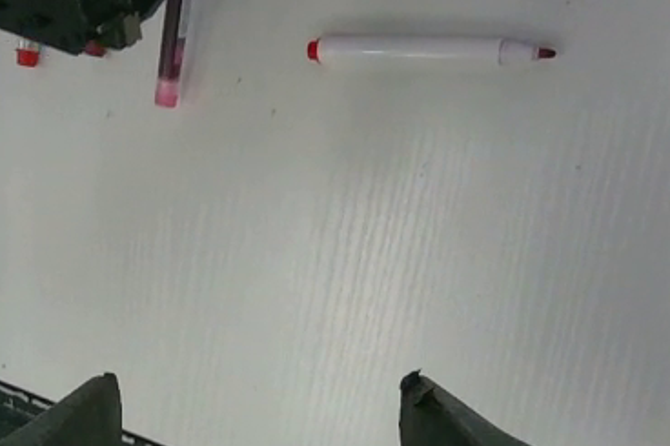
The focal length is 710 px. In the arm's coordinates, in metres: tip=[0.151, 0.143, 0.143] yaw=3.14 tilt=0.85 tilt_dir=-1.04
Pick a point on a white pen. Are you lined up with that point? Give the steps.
White pen: at (337, 51)
Going straight down, the gripper lands at: (442, 291)
Error right in the image ≈ -0.041 m
Error up in the image ≈ 0.087 m
Image right, in the arm's axes = (cos(yaw), sin(yaw)) = (cos(3.14), sin(3.14)) = (-1.000, 0.002)
Image up, in the arm's axes = (-sin(yaw), cos(yaw)) = (-0.002, -1.000)
Move = error right × image right + error up × image up = -0.041 × (-1.000, 0.002) + 0.087 × (-0.002, -1.000) = (0.041, -0.087) m
New position = tip + move = (0.151, 0.143) + (0.041, -0.087) = (0.192, 0.056) m
Length of the move = √(0.041² + (-0.087)²) = 0.096 m
Lined up (within 0.02 m)? 0.096 ≥ 0.02, so no
